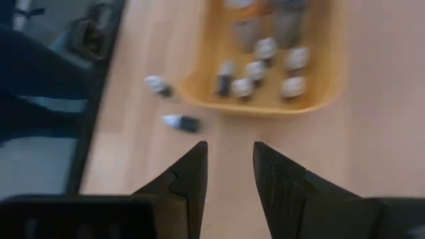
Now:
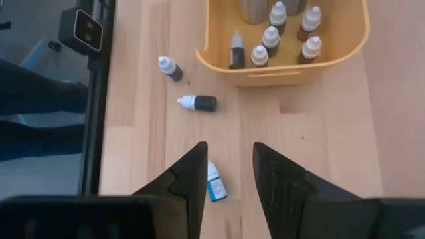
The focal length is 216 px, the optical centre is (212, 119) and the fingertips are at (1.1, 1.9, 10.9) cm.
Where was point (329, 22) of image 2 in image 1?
[315, 64]
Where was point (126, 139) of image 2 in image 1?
[114, 145]
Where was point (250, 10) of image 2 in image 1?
[240, 41]
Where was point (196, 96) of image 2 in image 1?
[181, 116]
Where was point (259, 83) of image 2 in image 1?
[241, 114]
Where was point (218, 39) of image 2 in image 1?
[207, 66]
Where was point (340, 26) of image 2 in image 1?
[320, 72]
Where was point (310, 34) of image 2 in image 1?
[297, 71]
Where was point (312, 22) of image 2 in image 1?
[296, 62]
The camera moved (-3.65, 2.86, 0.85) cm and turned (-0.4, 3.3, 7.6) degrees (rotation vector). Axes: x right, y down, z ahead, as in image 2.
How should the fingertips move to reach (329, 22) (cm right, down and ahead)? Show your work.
In image 1: (315, 64)
Lens distortion: small
Corrected for the turn = (315, 64) rotated by (0.4, -3.3, -7.6) degrees = (292, 52)
Parallax in x = 292 - 329 = -37 px
Pixels from centre = 292 - 212 = 80 px
Depth = (focal length * move right - pixels from centre * move ahead) / parallax = (216 * (-3.65) - 80 * 0.85) / (-37) = (-788.4 - 68) / (-37) = -856.4 / (-37) = 23.1 cm
Right of the camera: about 12.7 cm
Down from the camera: about -10.5 cm
Offset = (right, down, depth) - fingertips = (12.7, -10.5, 23.1) - (1.1, 1.9, 10.9) = (11.6, -12.4, 12.2) cm
Between the fingers? no
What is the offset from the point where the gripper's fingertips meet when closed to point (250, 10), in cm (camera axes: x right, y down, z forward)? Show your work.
In image 1: (240, 41)
Lens distortion: small
Corrected for the turn = (240, 41) rotated by (0.4, -3.3, -7.6) degrees = (217, 37)
Parallax in x = 217 - 250 = -33 px
Pixels from centre = 217 - 212 = 5 px
Depth = (focal length * move right - pixels from centre * move ahead) / parallax = (216 * (-3.65) - 5 * 0.85) / (-33) = (-788.4 - 4.25) / (-33) = -792.65 / (-33) = 24.0 cm
Right of the camera = (x - centre x) * depth / focal length = (250 - 212) * 24.0 / 216 = 4.2 cm
Down from the camera = (y - centre y) * depth / focal length = (10 - 119) * 24.0 / 216 = -12.1 cm
Offset = (right, down, depth) - fingertips = (4.2, -12.1, 24.0) - (1.1, 1.9, 10.9) = (3.1, -14.0, 13.1) cm
Between the fingers? no
